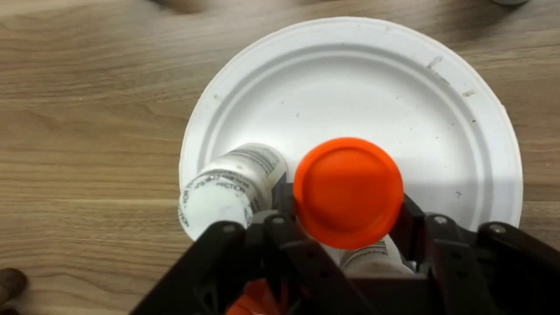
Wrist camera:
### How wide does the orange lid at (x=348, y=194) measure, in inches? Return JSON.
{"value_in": 1.9}

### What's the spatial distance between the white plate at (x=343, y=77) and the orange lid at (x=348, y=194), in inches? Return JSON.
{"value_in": 3.7}

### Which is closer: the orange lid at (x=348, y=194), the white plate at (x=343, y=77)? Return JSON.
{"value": "orange lid"}

